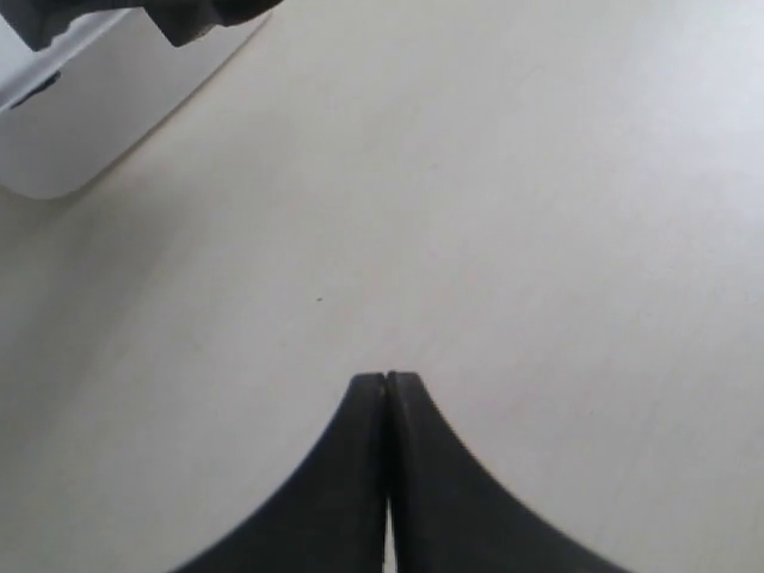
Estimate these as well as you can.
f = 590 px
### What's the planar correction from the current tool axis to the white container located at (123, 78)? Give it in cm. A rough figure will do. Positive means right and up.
-11, 6

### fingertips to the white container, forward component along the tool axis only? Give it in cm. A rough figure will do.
17

